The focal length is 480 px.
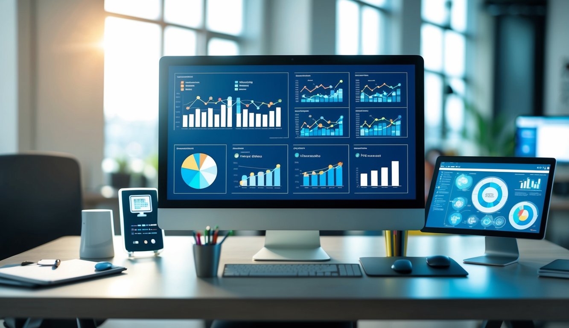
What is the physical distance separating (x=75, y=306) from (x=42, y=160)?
108cm

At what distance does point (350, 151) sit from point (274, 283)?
44 centimetres

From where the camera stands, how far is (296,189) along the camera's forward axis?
4.28ft

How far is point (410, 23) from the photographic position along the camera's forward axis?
575cm

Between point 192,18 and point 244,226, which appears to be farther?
point 192,18

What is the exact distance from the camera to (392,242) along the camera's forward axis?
1.35 m

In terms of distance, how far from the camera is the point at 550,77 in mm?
6625

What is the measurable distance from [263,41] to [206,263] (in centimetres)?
409

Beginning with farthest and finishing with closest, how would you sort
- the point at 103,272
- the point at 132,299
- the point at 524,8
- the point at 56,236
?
1. the point at 524,8
2. the point at 56,236
3. the point at 103,272
4. the point at 132,299

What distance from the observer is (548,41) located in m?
6.74

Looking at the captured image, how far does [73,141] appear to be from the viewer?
348cm

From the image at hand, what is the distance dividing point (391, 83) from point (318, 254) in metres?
0.51

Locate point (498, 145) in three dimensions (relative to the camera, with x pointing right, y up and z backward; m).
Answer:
(2.73, 0.23, -6.13)

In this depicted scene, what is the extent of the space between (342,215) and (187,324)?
1.68m

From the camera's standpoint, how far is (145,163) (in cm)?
403

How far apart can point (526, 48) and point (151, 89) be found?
536cm

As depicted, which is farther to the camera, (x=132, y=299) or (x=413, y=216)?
(x=413, y=216)

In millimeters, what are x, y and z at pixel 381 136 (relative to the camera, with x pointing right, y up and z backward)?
(265, 76, -1312)

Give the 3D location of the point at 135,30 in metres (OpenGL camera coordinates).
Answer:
(-1.27, 1.14, -4.10)

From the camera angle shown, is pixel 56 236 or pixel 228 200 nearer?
pixel 228 200

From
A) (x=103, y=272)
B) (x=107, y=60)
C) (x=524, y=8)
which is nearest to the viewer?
(x=103, y=272)

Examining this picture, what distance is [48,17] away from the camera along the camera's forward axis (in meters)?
3.32

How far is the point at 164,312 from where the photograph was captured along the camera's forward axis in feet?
3.09
